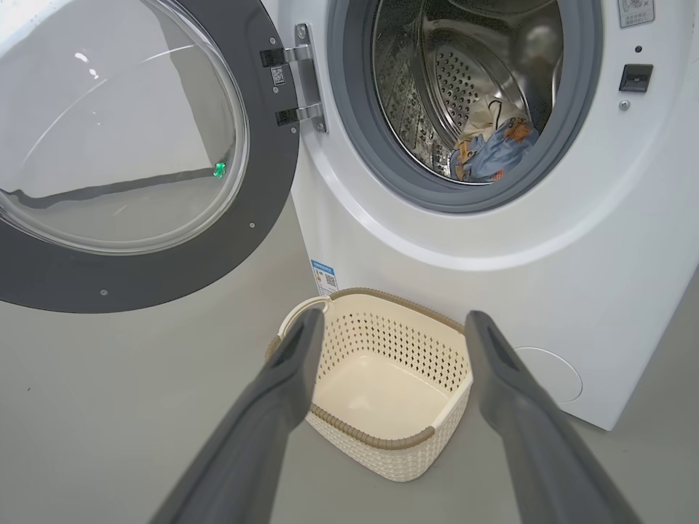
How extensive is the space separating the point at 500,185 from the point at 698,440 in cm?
44.3

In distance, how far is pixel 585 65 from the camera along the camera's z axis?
0.28 metres

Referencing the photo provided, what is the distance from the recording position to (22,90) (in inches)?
12.39

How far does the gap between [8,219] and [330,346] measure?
1.435ft

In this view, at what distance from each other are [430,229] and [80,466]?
63.2 centimetres

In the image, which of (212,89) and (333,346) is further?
(333,346)

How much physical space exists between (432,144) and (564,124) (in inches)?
11.19

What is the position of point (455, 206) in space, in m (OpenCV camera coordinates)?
(0.137, -0.071, 0.451)

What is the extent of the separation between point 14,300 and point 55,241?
0.07 m

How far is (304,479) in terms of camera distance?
49.0cm

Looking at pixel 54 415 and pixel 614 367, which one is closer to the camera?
pixel 614 367

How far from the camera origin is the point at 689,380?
0.50m

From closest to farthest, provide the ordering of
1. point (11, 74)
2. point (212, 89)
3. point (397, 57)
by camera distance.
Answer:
point (11, 74), point (212, 89), point (397, 57)

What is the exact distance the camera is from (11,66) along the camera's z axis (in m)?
0.30

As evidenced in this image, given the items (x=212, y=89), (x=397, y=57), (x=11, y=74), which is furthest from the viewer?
(x=397, y=57)

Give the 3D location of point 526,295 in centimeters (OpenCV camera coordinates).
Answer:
(21.9, 4.2, 42.7)

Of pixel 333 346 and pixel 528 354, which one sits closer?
pixel 528 354

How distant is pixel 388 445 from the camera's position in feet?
1.21

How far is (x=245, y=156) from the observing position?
1.548ft

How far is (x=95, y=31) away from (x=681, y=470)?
2.615 feet

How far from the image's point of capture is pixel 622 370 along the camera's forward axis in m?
0.39

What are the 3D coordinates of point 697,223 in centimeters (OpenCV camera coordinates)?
(29.2, -3.3, 27.1)

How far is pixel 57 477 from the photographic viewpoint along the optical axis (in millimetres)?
555
